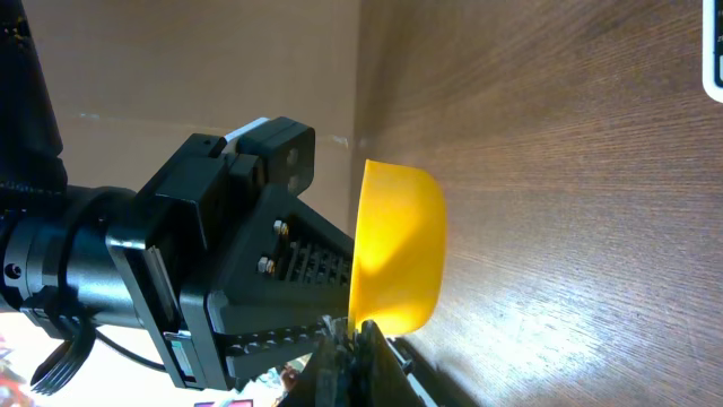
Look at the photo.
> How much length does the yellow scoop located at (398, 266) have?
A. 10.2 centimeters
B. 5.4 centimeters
B.
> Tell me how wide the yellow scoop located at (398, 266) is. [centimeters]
2.8 centimeters
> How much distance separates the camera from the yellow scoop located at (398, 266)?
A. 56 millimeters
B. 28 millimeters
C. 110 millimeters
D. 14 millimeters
C.
